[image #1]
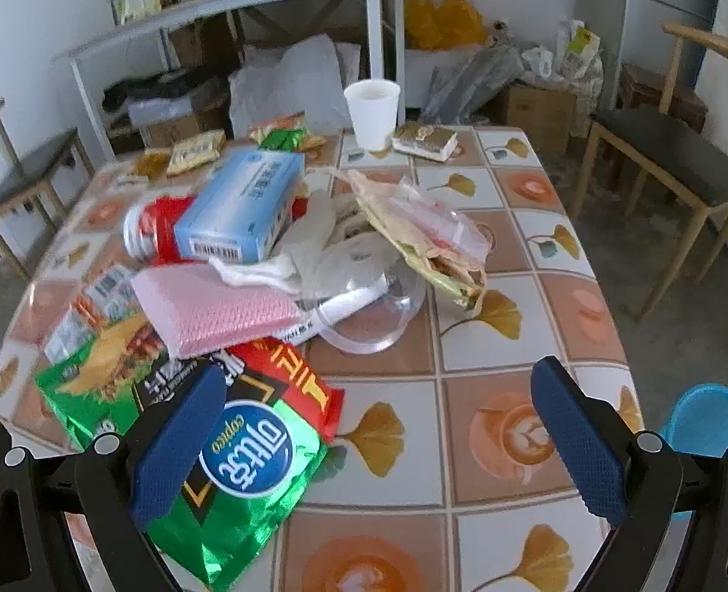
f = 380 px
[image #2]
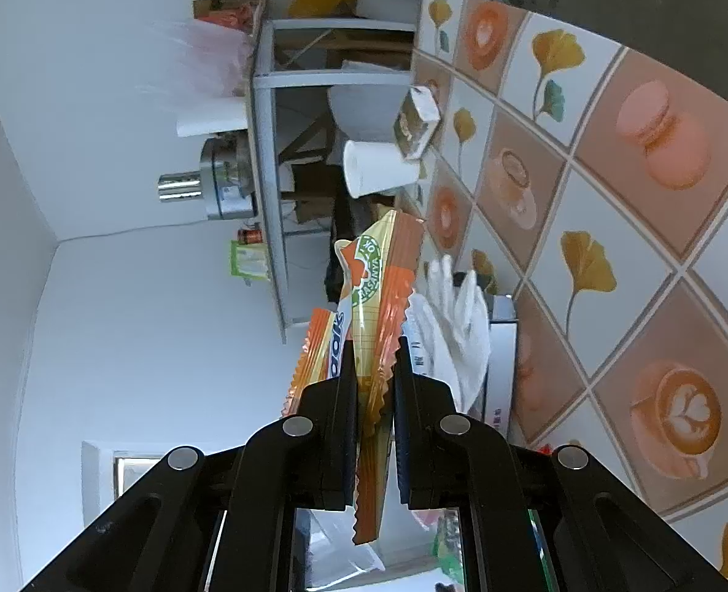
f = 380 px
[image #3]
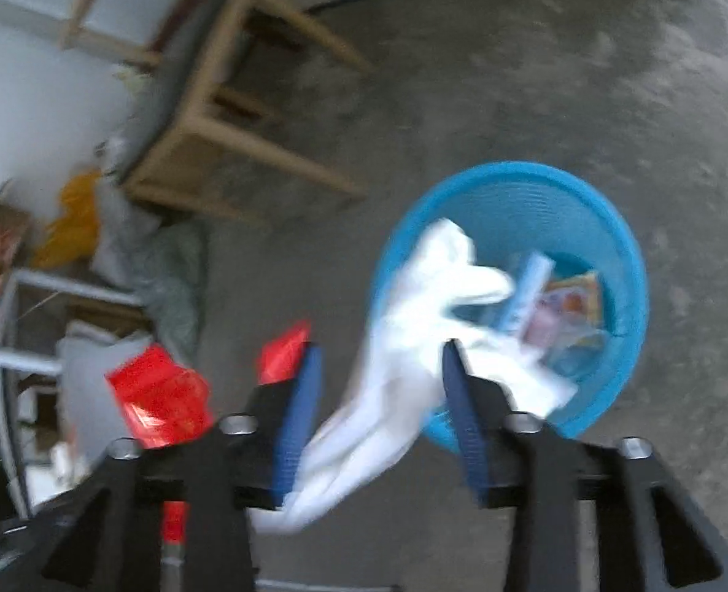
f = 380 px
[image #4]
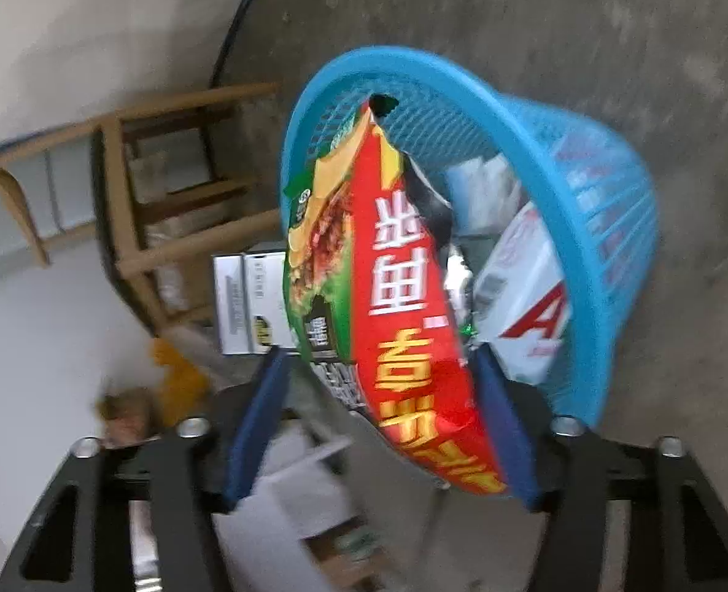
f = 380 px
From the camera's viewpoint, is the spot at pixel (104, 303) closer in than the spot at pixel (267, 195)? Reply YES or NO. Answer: NO
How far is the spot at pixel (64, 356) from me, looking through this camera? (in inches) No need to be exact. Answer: Roughly 64 inches
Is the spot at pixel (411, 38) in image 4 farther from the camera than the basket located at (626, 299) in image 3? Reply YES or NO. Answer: YES
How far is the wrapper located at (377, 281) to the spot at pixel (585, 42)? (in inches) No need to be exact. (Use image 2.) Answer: Roughly 7 inches
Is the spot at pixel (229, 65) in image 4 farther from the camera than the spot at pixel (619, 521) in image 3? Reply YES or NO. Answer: YES
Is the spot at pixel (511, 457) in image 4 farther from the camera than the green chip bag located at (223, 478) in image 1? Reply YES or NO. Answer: NO
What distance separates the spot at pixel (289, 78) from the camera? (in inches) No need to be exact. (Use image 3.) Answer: Roughly 40 inches
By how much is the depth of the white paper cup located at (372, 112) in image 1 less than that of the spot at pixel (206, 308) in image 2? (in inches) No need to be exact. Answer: 70 inches
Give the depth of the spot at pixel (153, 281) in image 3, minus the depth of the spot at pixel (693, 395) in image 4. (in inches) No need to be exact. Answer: 32 inches
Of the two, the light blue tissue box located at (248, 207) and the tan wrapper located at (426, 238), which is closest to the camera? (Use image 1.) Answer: The tan wrapper
